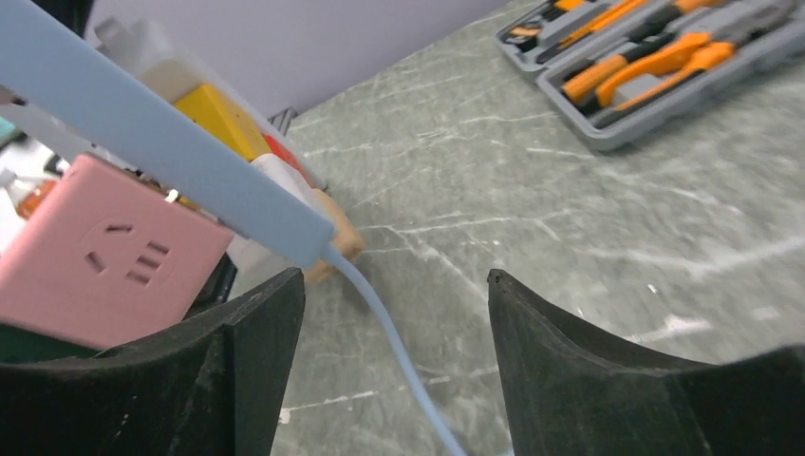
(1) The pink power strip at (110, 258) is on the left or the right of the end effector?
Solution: Left.
